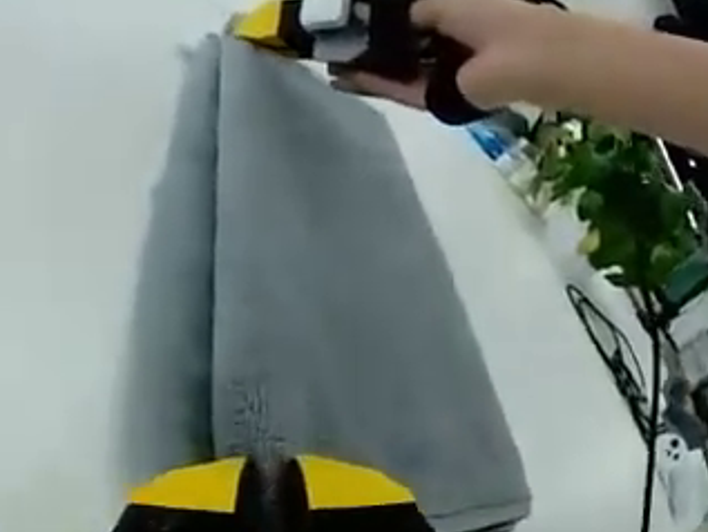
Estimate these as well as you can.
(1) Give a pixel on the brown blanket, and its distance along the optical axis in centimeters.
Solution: not in view
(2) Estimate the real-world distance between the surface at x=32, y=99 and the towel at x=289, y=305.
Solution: 14.7 cm
